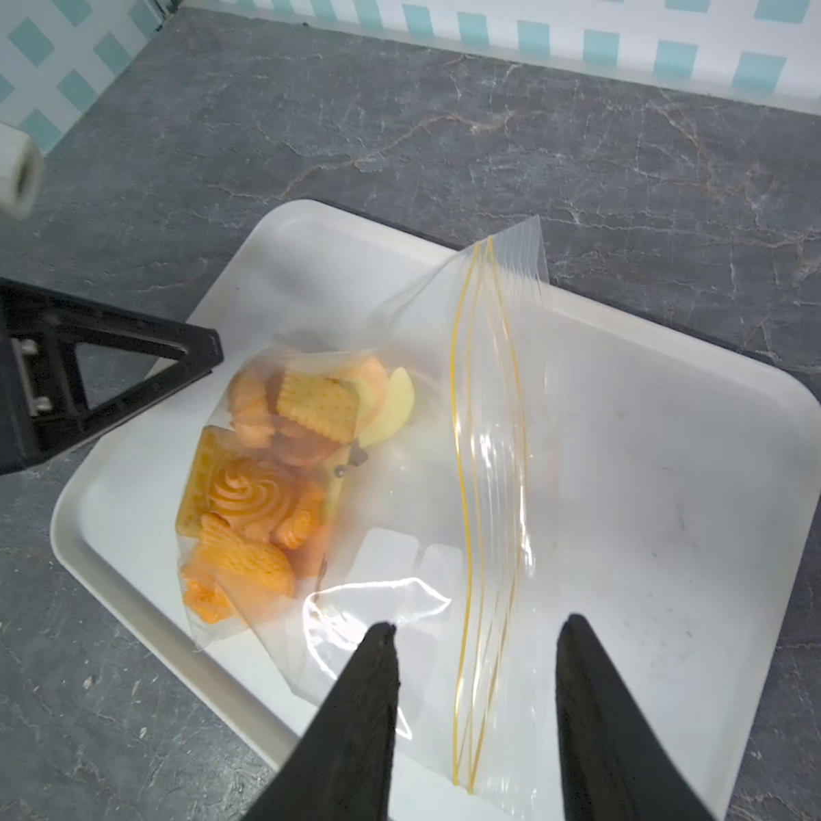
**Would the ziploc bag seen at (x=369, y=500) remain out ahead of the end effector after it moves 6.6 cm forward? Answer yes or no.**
yes

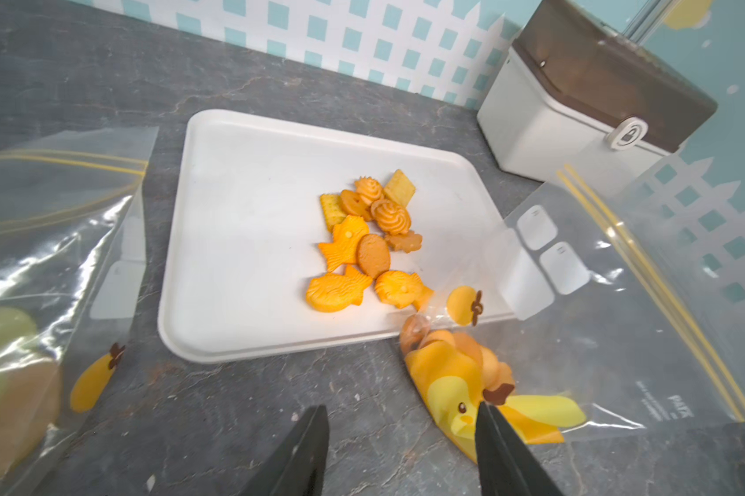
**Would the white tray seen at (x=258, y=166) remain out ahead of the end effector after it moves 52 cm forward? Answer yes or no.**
no

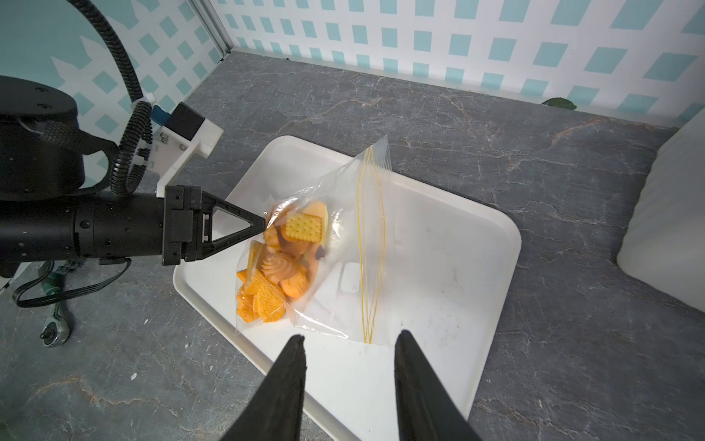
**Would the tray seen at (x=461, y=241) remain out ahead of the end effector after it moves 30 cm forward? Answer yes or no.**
no

